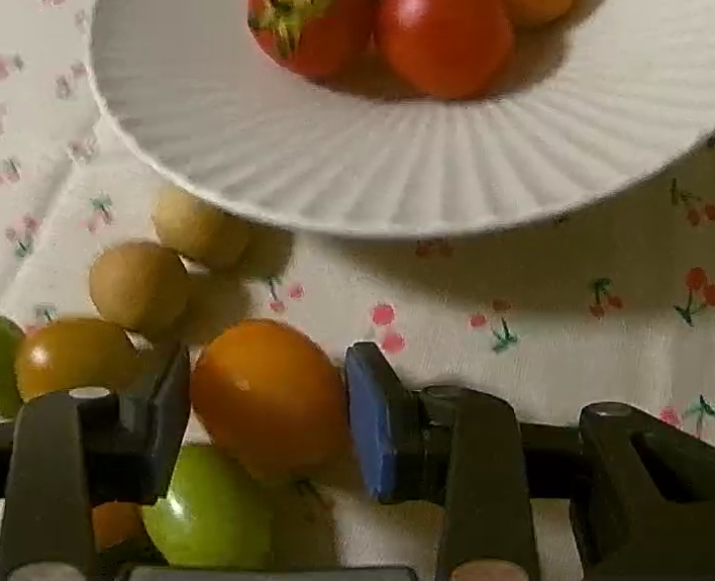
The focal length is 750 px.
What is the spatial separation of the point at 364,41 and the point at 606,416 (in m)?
0.142

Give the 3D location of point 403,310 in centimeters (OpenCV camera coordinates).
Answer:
(1.2, 0.5, 19.0)

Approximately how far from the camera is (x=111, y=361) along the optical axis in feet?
0.579

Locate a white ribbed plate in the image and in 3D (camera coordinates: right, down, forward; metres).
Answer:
(656, 128), at (0.069, -0.035, 0.159)

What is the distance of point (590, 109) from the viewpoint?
0.181 m

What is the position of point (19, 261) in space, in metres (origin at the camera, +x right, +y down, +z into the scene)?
(-0.106, -0.007, 0.220)

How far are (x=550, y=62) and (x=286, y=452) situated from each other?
13.7cm

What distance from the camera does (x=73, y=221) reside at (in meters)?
0.225

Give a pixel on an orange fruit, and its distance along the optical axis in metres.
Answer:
[270, 396], 0.134 metres

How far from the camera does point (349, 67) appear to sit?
0.716 feet

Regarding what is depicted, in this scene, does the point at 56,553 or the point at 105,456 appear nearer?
the point at 56,553

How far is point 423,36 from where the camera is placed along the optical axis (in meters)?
0.192

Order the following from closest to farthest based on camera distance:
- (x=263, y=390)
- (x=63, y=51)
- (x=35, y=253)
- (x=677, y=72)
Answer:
(x=263, y=390) → (x=677, y=72) → (x=35, y=253) → (x=63, y=51)

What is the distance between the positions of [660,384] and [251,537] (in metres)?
0.100

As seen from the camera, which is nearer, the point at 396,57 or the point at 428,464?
the point at 428,464

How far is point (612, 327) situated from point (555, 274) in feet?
0.068

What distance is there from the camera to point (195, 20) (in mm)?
222

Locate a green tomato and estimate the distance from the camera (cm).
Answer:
(212, 512), 14.9 cm

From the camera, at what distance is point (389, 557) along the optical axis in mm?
160

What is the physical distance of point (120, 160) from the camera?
235 mm
